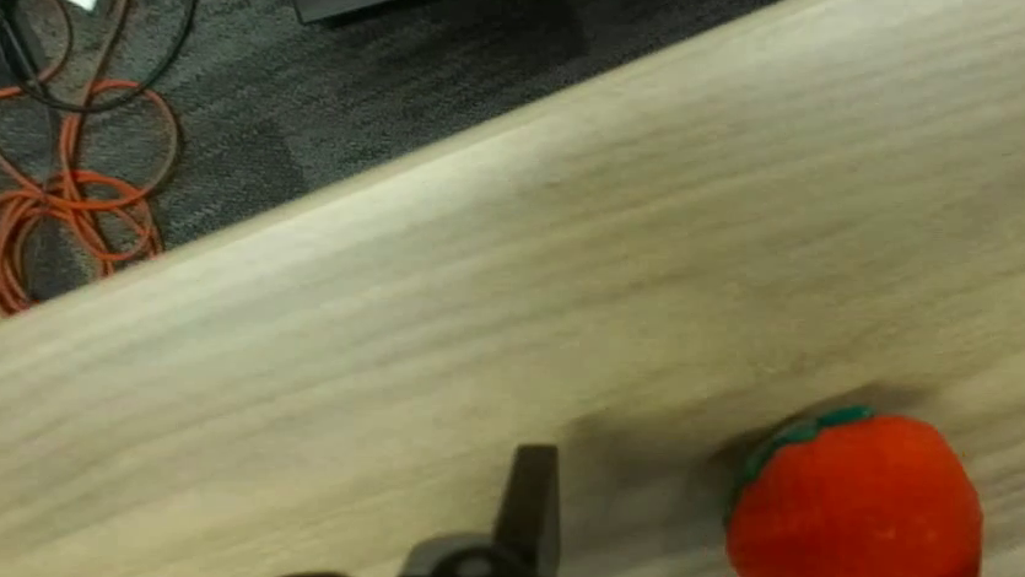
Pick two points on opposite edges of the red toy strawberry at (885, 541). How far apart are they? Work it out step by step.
True size ≈ 4.3 cm
Endpoints: (727, 520), (981, 554)
Apparent size = √((981 − 727)² + (554 − 520)²) = 256 px
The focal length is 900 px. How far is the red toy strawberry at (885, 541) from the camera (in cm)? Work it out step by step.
Depth = focal length × true size / apparent size = 900 × 4.3 / 256 = 15.1 cm
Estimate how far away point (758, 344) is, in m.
0.182
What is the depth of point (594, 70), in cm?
117.2
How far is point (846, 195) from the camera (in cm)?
17.6
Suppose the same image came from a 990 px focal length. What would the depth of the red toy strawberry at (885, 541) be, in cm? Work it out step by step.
Depth = focal length × true size / apparent size = 990 × 4.3 / 256 = 16.6 cm
